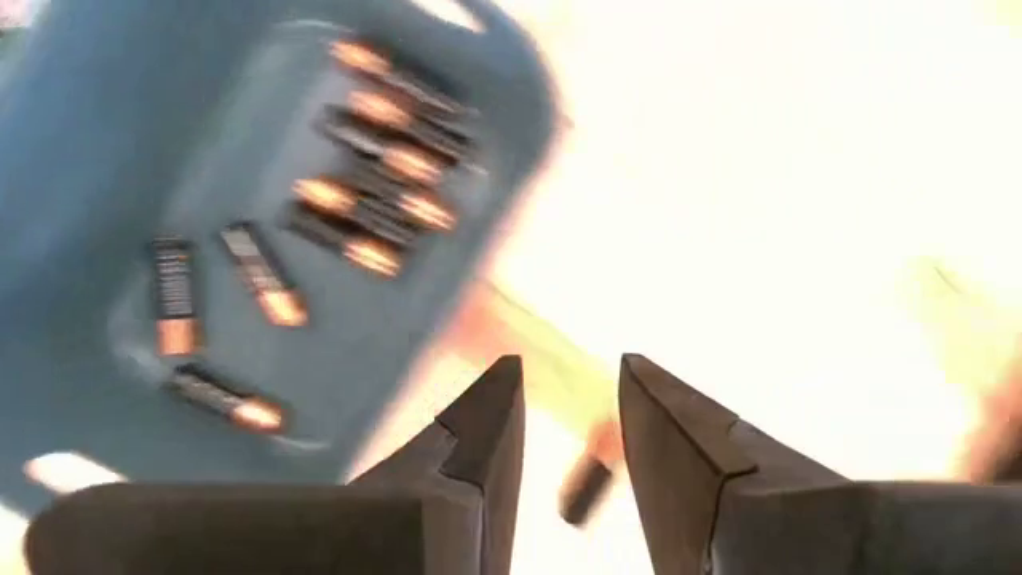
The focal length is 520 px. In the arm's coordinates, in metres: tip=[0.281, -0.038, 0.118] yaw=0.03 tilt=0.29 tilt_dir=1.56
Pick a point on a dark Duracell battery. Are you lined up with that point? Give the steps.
Dark Duracell battery: pixel (253, 412)
Where the gripper would land: (538, 315)
Error right in the picture ~ -0.122 m
Error up in the picture ~ -0.040 m
Picture right, in the arm's axes = (cos(yaw), sin(yaw)) = (cos(0.03), sin(0.03)) = (1.000, 0.030)
Picture up, in the arm's axes = (-sin(yaw), cos(yaw)) = (-0.030, 1.000)
Move = error right * picture right + error up * picture up = -0.122 * (1.000, 0.030) + (-0.040) * (-0.030, 1.000) = (-0.121, -0.044) m
New position = tip + move = (0.281, -0.038) + (-0.121, -0.044) = (0.160, -0.082) m
Distance to move = sqrt((-0.121)**2 + (-0.044)**2) = 0.129 m
Lined up (within 0.02 m)? 0.129 >= 0.02, so no
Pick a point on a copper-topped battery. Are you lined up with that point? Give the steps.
Copper-topped battery: pixel (345, 240)
Where the gripper would land: (538, 315)
Error right in the picture ~ -0.081 m
Error up in the picture ~ 0.033 m
Picture right, in the arm's axes = (cos(yaw), sin(yaw)) = (cos(0.03), sin(0.03)) = (1.000, 0.030)
Picture up, in the arm's axes = (-sin(yaw), cos(yaw)) = (-0.030, 1.000)
Move = error right * picture right + error up * picture up = -0.081 * (1.000, 0.030) + 0.033 * (-0.030, 1.000) = (-0.082, 0.031) m
New position = tip + move = (0.281, -0.038) + (-0.082, 0.031) = (0.199, -0.007) m
Distance to move = sqrt((-0.082)**2 + 0.031**2) = 0.088 m
Lined up (within 0.02 m)? 0.088 >= 0.02, so no
